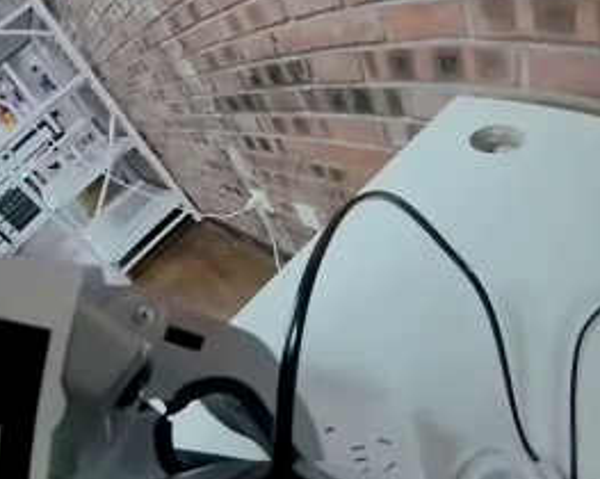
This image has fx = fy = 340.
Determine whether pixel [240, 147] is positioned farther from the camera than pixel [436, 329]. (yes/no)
Yes.
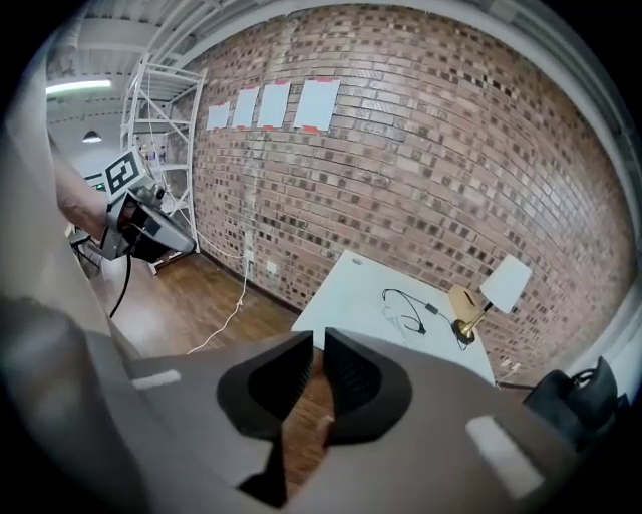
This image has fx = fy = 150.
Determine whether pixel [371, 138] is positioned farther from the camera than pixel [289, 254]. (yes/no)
No.
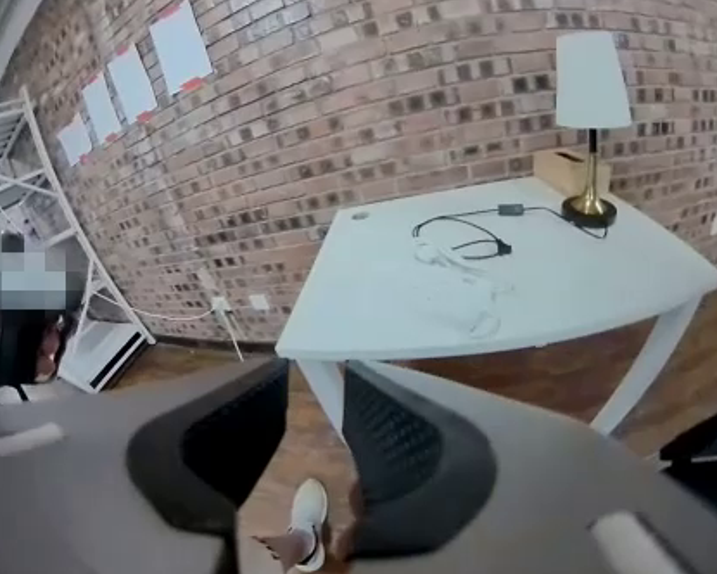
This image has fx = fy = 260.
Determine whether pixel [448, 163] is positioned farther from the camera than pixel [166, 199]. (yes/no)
No.
